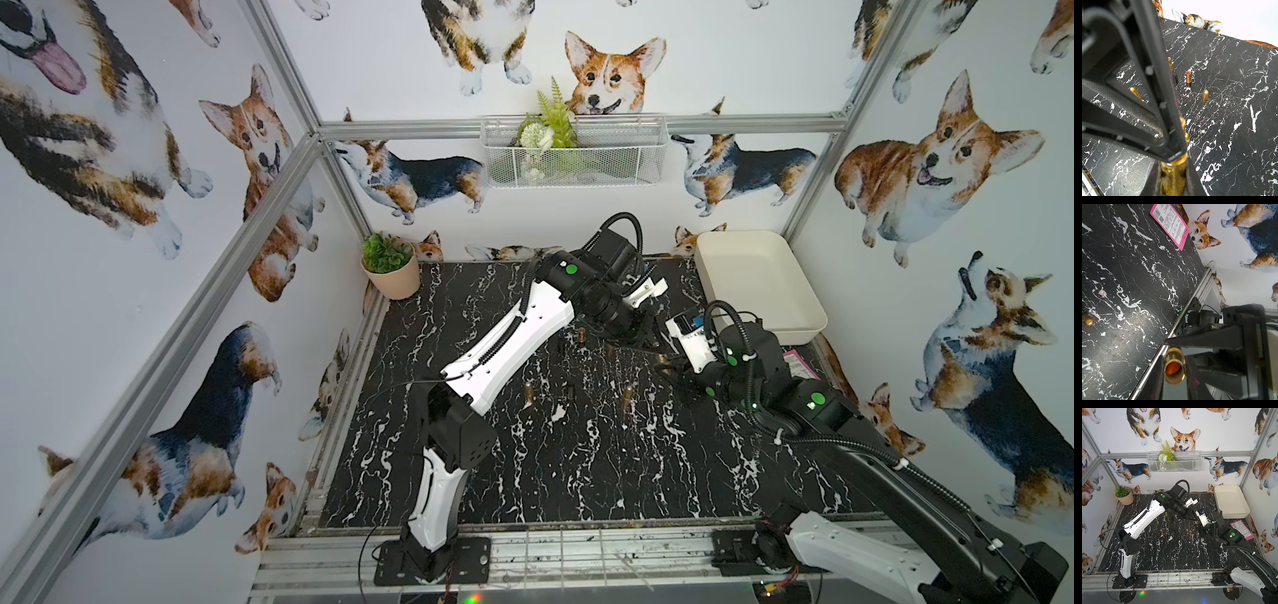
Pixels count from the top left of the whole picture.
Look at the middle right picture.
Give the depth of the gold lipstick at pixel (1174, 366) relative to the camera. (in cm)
Around 10.0 cm.

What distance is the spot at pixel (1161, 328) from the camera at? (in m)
Around 0.407 m.

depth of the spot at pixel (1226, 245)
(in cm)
Around 49.9 cm.

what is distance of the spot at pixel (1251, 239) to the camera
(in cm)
Around 43.4 cm.

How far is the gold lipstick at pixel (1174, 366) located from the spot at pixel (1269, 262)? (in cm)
Around 55.6 cm.

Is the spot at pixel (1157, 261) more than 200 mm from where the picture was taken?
Yes.

